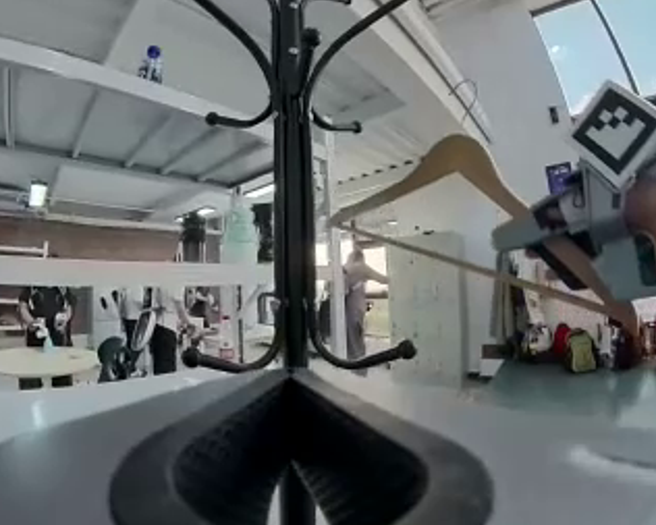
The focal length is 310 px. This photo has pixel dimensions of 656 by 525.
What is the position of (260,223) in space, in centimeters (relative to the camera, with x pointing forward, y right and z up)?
(90.3, -19.8, 11.5)

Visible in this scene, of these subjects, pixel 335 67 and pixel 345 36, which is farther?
pixel 335 67

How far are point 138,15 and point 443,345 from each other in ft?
13.407

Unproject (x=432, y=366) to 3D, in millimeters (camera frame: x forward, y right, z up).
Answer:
(3737, 1260, -1257)

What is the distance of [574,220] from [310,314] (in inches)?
11.09

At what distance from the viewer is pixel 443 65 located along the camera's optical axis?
6.688 ft

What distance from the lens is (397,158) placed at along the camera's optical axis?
13.087ft

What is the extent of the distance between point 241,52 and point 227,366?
6.854 feet

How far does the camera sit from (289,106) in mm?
369

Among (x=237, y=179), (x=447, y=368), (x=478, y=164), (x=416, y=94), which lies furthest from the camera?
(x=447, y=368)

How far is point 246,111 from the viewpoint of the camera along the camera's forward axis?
246.9cm

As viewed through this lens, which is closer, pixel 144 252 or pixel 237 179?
pixel 237 179

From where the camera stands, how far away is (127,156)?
945mm

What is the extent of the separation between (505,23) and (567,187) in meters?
4.722

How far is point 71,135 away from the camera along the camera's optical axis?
715 millimetres

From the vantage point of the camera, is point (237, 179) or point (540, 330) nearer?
point (237, 179)

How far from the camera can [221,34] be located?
150.6cm

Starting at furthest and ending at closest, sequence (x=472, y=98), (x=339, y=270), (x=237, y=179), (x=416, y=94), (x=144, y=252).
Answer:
(x=144, y=252) → (x=472, y=98) → (x=416, y=94) → (x=237, y=179) → (x=339, y=270)

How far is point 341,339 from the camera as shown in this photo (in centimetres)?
106.1

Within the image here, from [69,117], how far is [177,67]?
1524mm

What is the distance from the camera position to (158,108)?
62.9 centimetres

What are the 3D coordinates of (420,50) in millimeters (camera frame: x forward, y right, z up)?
(1874, 694, 1453)

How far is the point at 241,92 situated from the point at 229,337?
190.0cm
